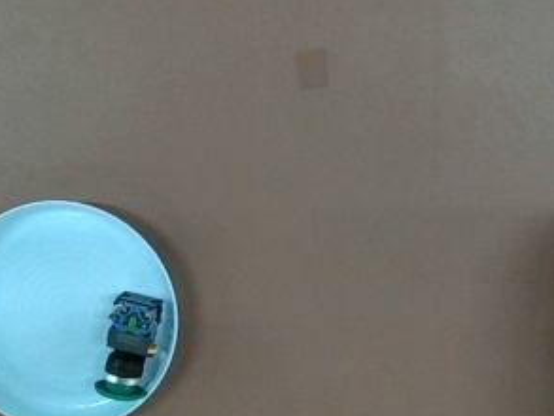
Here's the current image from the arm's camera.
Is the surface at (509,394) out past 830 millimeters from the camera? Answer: no
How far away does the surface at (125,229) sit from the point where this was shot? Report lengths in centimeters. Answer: 57 centimeters
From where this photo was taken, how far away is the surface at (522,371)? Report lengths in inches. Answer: 23 inches
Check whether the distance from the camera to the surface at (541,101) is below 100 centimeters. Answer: yes
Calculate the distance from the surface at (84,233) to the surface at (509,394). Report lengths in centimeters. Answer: 36 centimeters
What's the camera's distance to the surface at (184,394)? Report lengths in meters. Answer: 0.60 meters
